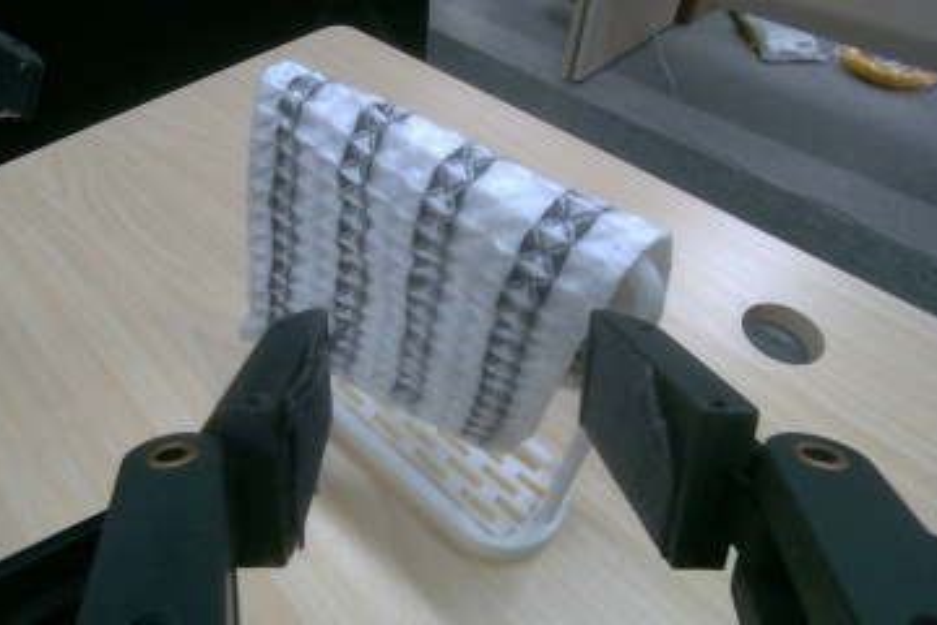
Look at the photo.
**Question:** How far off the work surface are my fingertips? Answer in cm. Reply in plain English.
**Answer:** The drop is 20.1 cm.

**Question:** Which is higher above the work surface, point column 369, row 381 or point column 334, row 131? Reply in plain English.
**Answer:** It's point column 334, row 131.

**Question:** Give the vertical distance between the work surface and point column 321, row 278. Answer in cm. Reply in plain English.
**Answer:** It's 12.6 cm up.

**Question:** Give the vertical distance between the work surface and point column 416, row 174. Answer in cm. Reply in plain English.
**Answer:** It's 19.0 cm up.

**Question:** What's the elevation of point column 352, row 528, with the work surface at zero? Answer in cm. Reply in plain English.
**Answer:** It's 0.0 cm up.

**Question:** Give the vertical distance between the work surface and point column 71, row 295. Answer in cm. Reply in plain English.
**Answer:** It's 0.0 cm up.

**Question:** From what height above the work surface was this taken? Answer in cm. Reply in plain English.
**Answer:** The camera is at 29.4 cm.

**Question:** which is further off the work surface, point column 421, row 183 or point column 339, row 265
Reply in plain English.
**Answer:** It's point column 421, row 183.

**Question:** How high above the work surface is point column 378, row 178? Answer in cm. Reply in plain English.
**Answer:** It's 18.4 cm up.

